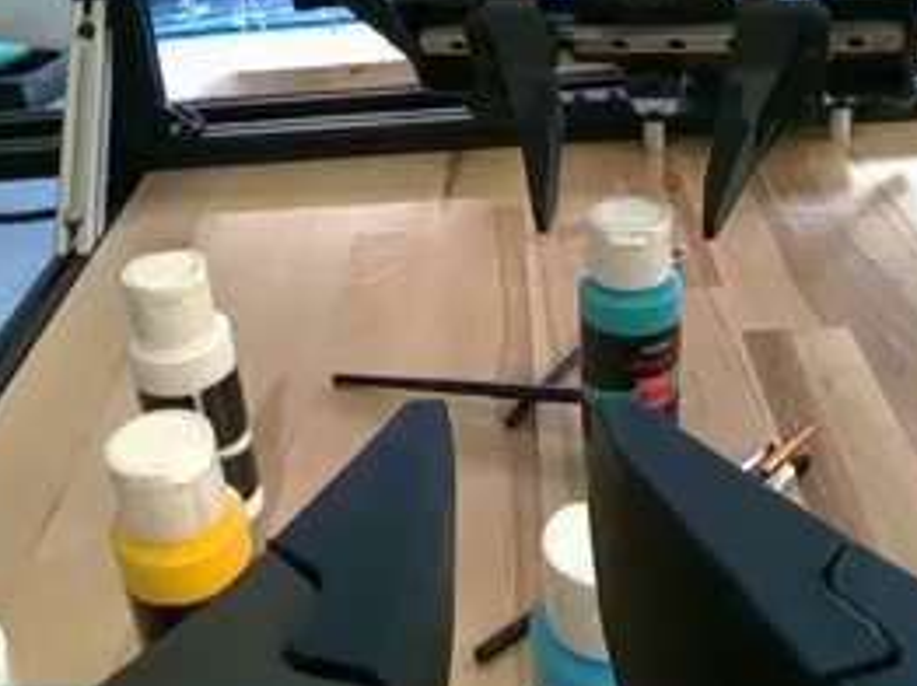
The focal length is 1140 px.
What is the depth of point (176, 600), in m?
0.279
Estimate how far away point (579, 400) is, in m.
0.427
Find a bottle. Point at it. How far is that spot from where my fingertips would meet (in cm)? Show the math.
Where the fingertips would meet: at (538, 436), depth ≈ 10.9 cm
Bottle: at (176, 327), depth ≈ 35.7 cm
Ahead = object depth - fingertip depth = 35.7 - 10.9 = 24.8 cm
Right of the fingertips ≈ -9.0 cm
Down from the fingertips ≈ 0.8 cm
Straight-line distance = sqrt(ahead^2 + right^2 + down^2) = sqrt(24.8^2 + (-9.0)^2 + 0.8^2) = 26.4 cm
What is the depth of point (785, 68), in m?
0.370
